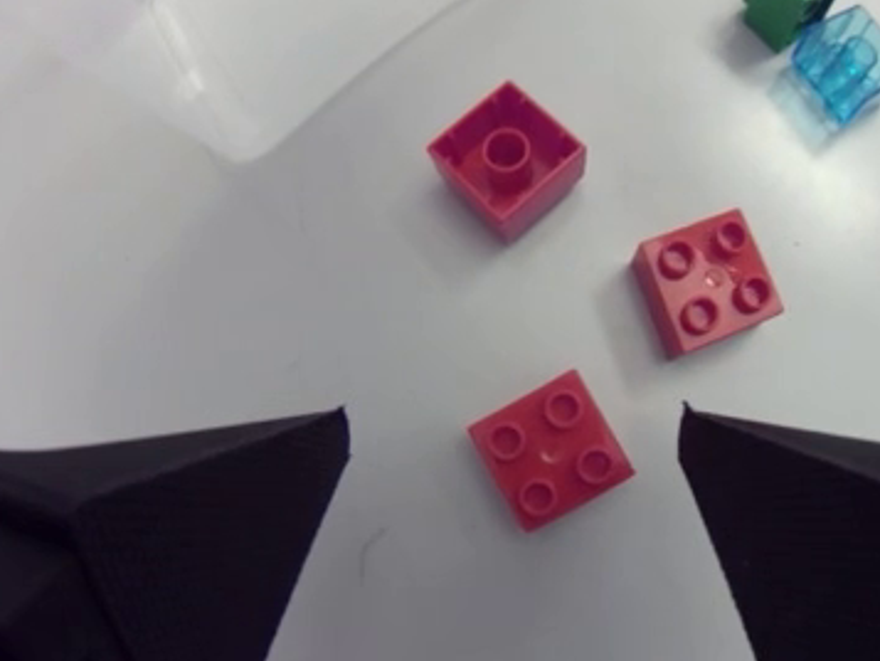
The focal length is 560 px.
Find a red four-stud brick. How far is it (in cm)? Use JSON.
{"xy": [553, 450], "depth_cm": 13.3}
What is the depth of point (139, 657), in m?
0.040
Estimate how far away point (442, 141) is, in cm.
15.2
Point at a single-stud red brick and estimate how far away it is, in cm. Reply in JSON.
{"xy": [504, 156], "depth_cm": 15.7}
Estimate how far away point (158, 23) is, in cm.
20.5
